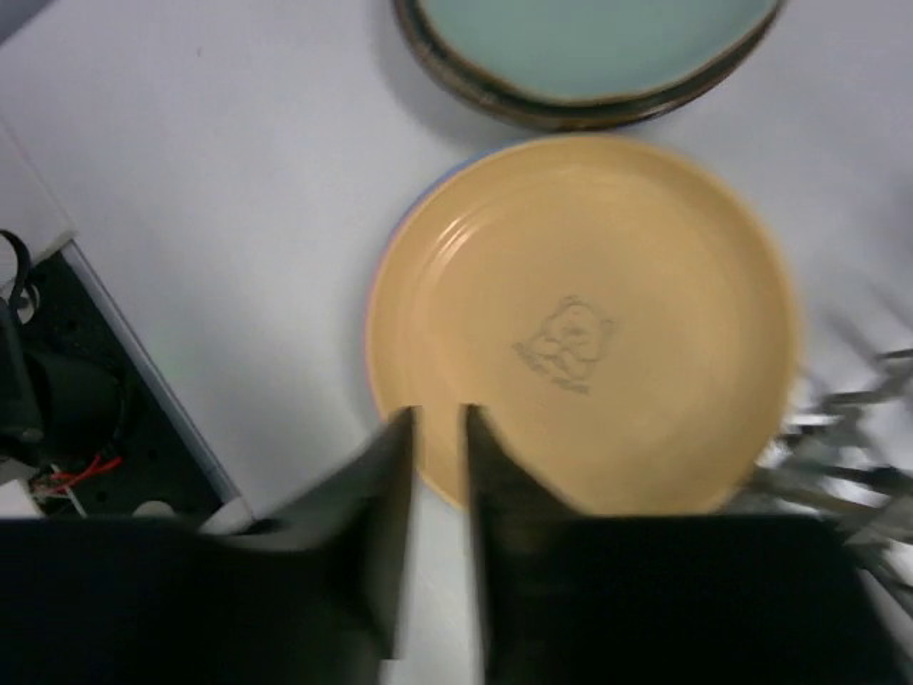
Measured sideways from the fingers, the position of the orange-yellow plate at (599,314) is 8.0 cm to the right.
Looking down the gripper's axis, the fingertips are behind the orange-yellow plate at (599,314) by 12.2 cm.
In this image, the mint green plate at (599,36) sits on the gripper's right.
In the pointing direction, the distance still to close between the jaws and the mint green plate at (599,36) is 22.6 cm.
